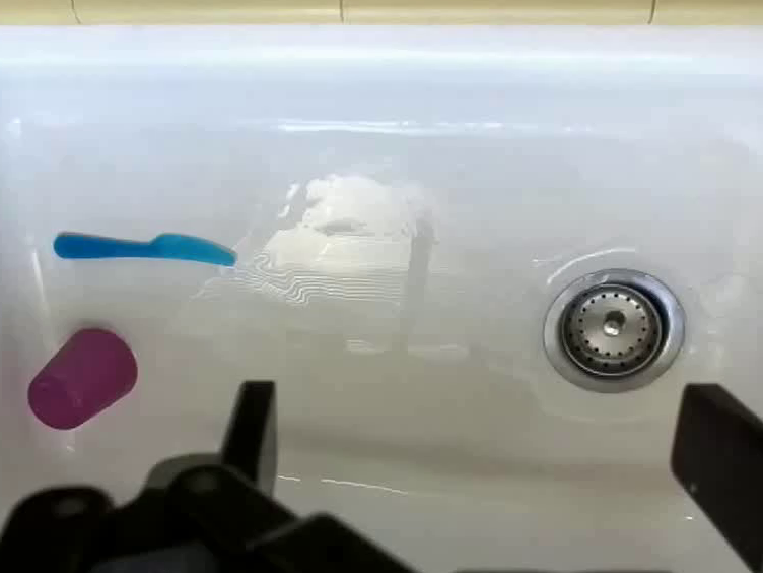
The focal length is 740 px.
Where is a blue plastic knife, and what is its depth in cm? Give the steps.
Pixel: (138, 248)
Edge pixels: (53, 242), (234, 252)
Span in pixels = √((234 - 53)² + (252 - 242)²) = 181 px
Physical span ≈ 17.0 cm
Depth = focal length × physical span / span in pixels = 740 × 17.0 / 181 = 69.5 cm
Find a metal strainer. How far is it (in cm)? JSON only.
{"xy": [613, 328], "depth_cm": 61.8}
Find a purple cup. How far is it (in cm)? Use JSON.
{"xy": [83, 379], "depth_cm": 65.0}
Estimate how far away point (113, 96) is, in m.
0.60
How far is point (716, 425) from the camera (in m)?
0.14
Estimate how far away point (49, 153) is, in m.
0.64
